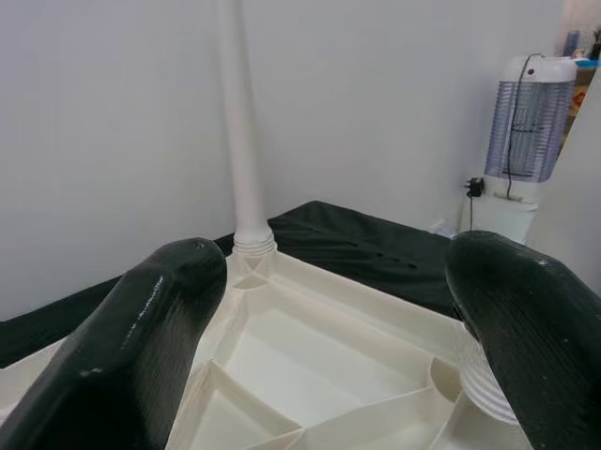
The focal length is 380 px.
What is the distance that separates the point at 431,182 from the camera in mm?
940

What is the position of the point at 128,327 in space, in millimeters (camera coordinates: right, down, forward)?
(-28, 18, 61)

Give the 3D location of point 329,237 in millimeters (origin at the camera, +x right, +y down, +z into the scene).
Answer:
(34, 28, 552)

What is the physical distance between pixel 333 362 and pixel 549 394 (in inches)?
10.61

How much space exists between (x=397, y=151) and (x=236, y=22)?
0.504m

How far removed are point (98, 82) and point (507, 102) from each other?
37.51 inches

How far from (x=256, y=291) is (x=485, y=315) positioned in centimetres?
32.8

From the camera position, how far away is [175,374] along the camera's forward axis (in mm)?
73

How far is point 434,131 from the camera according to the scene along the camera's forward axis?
2.938ft

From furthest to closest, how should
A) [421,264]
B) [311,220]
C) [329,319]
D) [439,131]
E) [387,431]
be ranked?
[439,131] > [311,220] > [421,264] > [329,319] > [387,431]

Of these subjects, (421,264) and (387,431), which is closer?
(387,431)

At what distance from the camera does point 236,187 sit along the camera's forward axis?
0.424m

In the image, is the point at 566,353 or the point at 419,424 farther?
the point at 419,424

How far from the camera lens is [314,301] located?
377mm

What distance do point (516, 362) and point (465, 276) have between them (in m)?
0.024

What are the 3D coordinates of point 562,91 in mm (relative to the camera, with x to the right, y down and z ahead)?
(620, -303, 922)

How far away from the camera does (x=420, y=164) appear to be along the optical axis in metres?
0.891

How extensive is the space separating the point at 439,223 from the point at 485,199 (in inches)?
5.76

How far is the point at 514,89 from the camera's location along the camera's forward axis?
0.973 m

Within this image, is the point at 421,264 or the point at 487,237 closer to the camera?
the point at 487,237

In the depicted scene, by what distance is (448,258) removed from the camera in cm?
10.2

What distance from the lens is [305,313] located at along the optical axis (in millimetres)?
368

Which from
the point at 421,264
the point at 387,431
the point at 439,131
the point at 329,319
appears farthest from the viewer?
the point at 439,131
